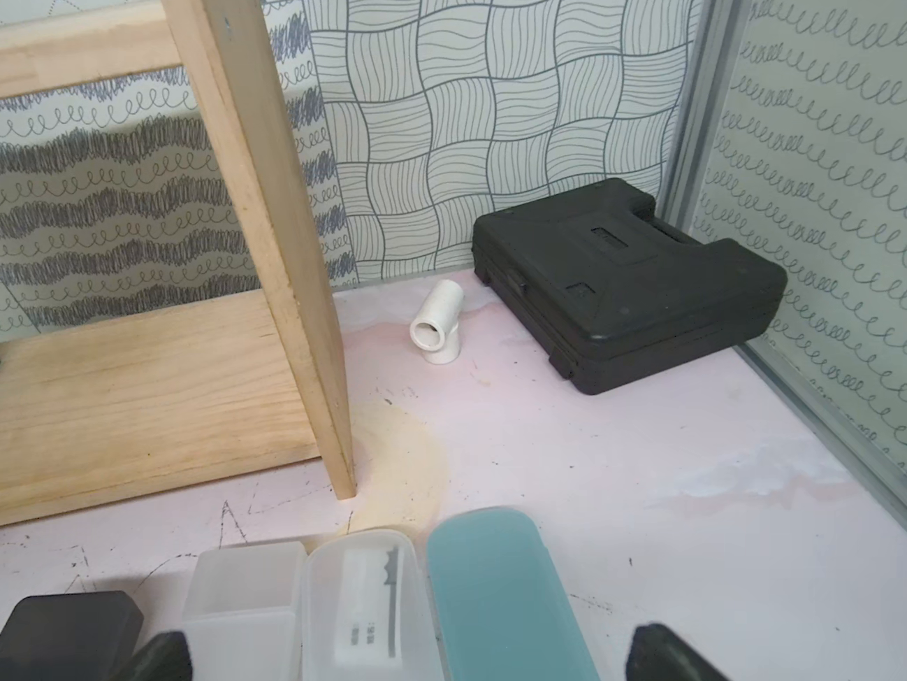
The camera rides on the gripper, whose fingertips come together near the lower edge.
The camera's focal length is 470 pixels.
Determine the axial distance between the fingertips and the label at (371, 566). A rough figure will do. Reply in plain English. -> Ignoring sideways offset, the label is ahead of the fingertips along the gripper's axis by 158mm.
What is the lateral distance, with direction, from the gripper tips to the label? A rough figure will do. Reply in plain English. -> The lateral offset of the label from the gripper fingertips is 23mm to the left.
